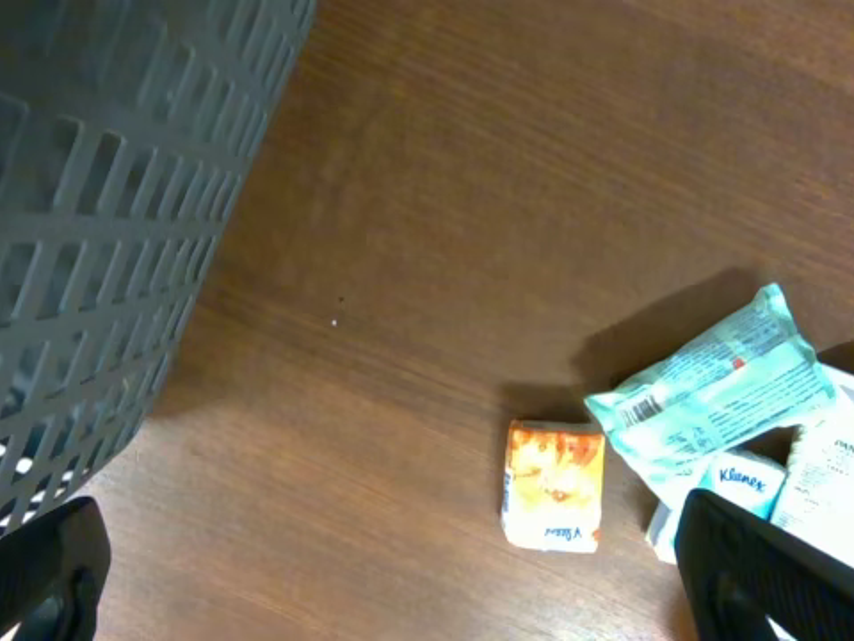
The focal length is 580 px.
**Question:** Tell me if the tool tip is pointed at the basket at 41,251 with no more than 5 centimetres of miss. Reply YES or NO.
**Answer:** NO.

